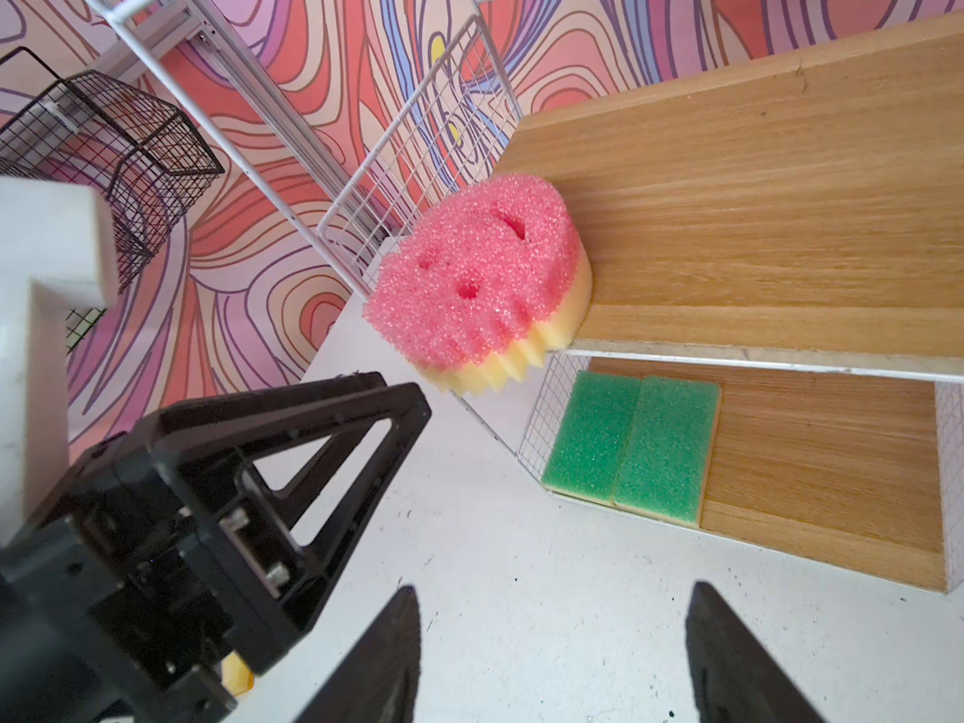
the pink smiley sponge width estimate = 0.094 m
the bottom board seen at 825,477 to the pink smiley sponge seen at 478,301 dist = 0.311 m
